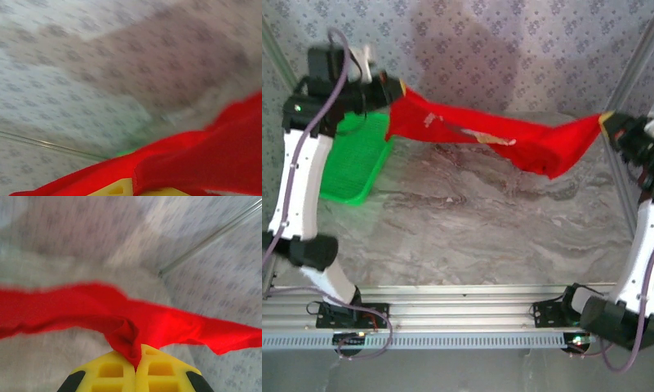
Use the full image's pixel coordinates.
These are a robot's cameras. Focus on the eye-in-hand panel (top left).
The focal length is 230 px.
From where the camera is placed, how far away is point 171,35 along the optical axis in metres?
0.57

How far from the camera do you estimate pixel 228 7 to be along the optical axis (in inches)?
19.88

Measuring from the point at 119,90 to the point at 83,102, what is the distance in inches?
5.77

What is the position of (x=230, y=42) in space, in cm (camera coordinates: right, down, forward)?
(25.3, -14.1, 57.6)

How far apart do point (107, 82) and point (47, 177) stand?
1.755ft

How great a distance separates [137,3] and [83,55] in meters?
0.21

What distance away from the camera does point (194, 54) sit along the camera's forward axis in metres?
0.61

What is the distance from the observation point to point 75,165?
1040 mm

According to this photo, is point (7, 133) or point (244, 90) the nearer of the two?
point (244, 90)

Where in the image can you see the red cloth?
(248, 150)

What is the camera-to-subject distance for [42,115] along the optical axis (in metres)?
0.86

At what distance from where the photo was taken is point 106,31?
56.4 centimetres

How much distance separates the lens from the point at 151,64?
64.5 centimetres

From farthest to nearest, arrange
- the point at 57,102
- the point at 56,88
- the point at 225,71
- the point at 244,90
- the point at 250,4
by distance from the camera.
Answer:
1. the point at 57,102
2. the point at 56,88
3. the point at 225,71
4. the point at 244,90
5. the point at 250,4

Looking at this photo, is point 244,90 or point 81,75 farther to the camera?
point 81,75

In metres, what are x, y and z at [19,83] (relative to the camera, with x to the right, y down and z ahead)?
(-0.359, -0.045, 0.726)

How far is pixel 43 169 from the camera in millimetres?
961

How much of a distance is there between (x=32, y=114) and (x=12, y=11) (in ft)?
1.42
